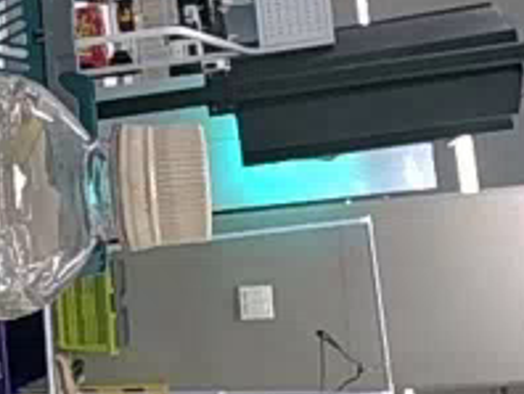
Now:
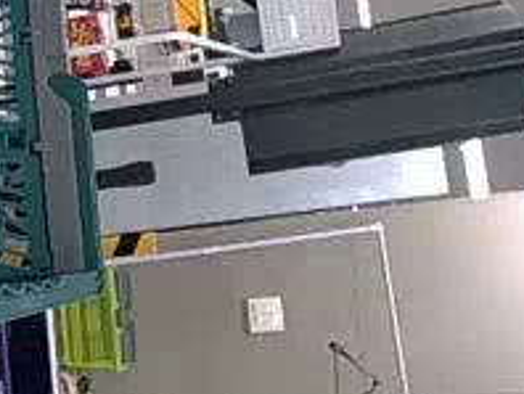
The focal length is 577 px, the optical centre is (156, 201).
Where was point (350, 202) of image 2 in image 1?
[343, 194]
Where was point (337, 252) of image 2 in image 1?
[327, 243]
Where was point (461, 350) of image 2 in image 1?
[445, 340]
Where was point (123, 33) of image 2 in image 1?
[123, 26]
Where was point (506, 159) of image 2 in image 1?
[496, 156]
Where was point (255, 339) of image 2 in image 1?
[246, 326]
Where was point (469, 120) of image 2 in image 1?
[458, 118]
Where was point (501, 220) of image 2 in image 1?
[487, 215]
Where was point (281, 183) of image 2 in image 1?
[275, 175]
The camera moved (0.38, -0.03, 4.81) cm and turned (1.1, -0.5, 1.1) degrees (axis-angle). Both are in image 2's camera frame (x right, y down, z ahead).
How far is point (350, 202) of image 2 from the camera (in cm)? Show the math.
Same point in image 1: (343, 194)
Lens distortion: small
Without the rotation = (343, 194) rotated by (-1.1, 0.5, -1.1) degrees = (348, 201)
Disparity in x = 348 - 350 = -2 px, too small to triangulate
Depth ≈ 211.9 cm
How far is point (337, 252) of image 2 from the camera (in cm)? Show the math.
Same point in image 1: (327, 243)
Lens distortion: small
Without the rotation = (327, 243) rotated by (-1.1, 0.5, -1.1) degrees = (334, 251)
Disparity in x = 334 - 337 = -3 px, too small to triangulate
Depth ≈ 208.4 cm
